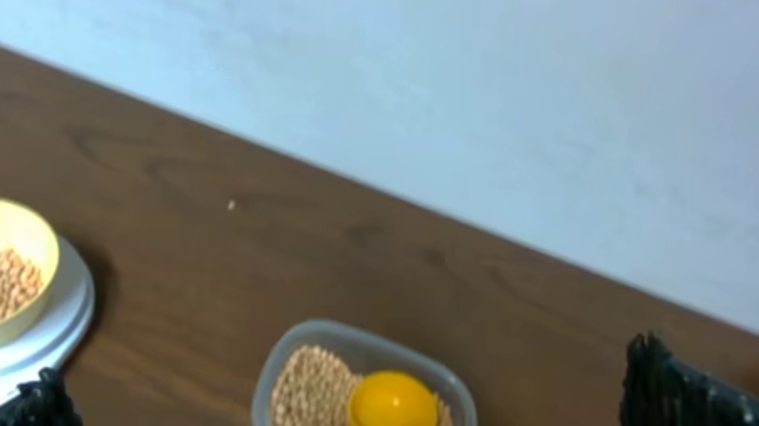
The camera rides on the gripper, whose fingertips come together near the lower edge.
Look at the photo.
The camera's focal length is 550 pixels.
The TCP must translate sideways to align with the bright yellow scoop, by 4.2 centimetres right.
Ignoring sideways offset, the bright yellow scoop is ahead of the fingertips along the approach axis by 23.3 centimetres.
